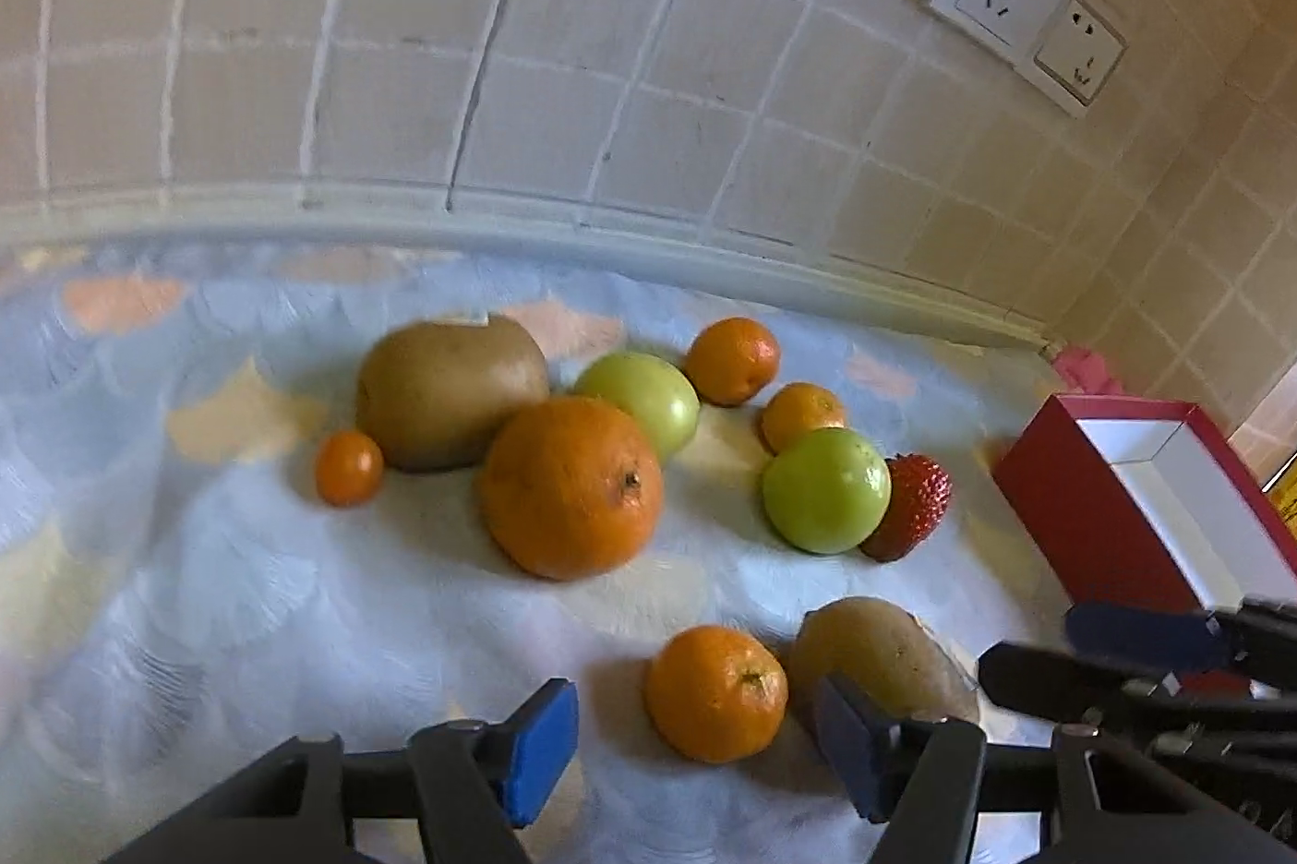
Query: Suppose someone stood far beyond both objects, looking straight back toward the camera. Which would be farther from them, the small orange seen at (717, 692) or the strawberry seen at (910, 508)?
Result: the small orange
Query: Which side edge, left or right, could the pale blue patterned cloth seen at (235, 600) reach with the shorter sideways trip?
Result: left
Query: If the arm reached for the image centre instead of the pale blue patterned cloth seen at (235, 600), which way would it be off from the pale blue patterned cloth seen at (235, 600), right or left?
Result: right
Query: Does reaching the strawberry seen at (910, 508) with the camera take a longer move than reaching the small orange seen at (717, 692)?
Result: yes
